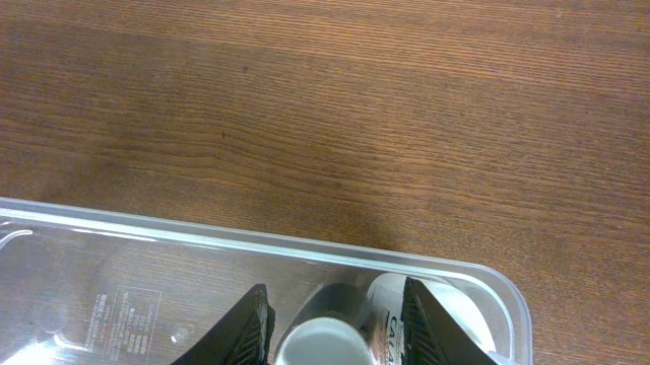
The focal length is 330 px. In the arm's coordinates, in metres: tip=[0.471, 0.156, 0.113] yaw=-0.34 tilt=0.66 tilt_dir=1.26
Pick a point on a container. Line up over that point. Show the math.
Container: at (123, 283)
Going straight down, the gripper lands at: (327, 278)
Error right in the image ≈ -0.135 m
Error up in the image ≈ -0.004 m
Image right, in the arm's axes = (cos(yaw), sin(yaw)) = (cos(-0.34), sin(-0.34)) = (0.943, -0.333)
Image up, in the arm's axes = (-sin(yaw), cos(yaw)) = (0.333, 0.943)
Move = error right × image right + error up × image up = -0.135 × (0.943, -0.333) + (-0.004) × (0.333, 0.943) = (-0.129, 0.041) m
Target = tip + move = (0.471, 0.156) + (-0.129, 0.041) = (0.342, 0.197) m
Length of the move = √((-0.129)² + 0.041²) = 0.135 m
Lined up before the move (within 0.02 m)? 0.135 ≥ 0.02, so no
